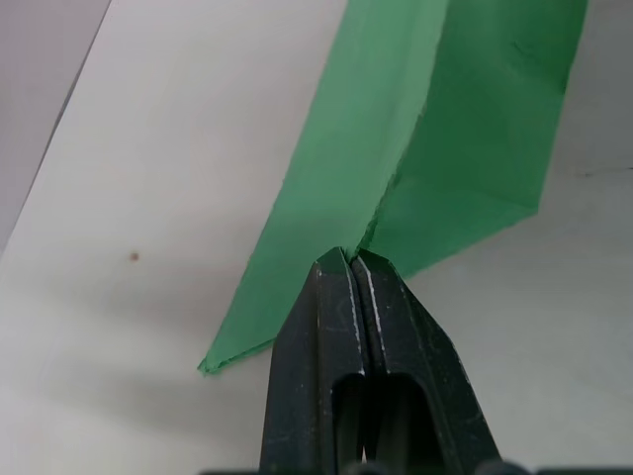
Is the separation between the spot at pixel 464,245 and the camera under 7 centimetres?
No.
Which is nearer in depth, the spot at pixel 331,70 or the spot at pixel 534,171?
The spot at pixel 534,171 is nearer the lens.
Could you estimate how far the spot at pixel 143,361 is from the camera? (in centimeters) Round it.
The depth is 13 centimetres.
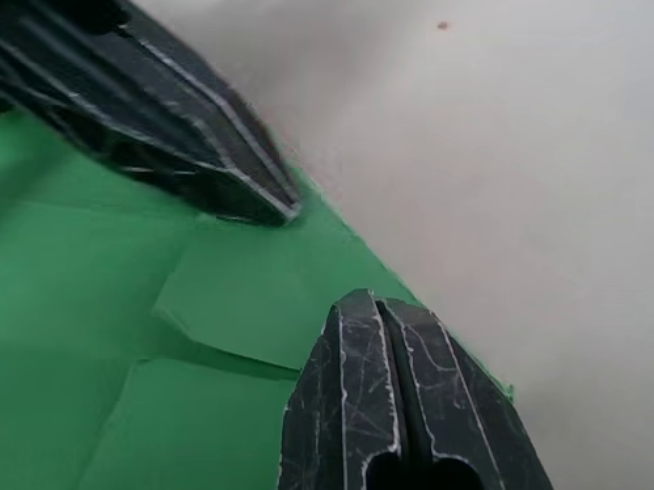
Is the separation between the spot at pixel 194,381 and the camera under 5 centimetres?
No.
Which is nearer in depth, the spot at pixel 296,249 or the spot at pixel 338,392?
The spot at pixel 338,392 is nearer the lens.
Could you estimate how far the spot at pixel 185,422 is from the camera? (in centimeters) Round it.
The depth is 10 centimetres.
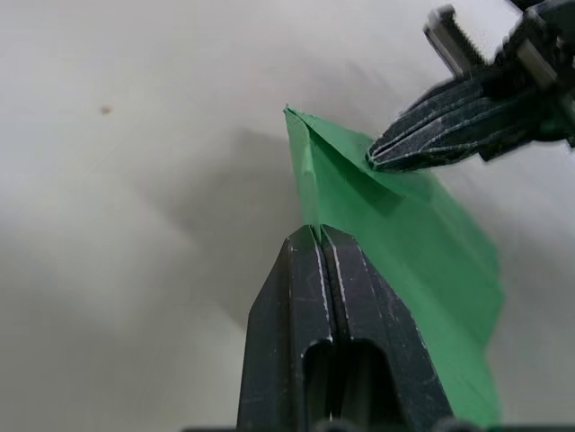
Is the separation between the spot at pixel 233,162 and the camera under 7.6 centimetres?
No.
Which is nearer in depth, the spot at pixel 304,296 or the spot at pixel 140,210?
The spot at pixel 304,296 is nearer the lens.
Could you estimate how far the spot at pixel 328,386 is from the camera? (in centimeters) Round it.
The depth is 6 centimetres.
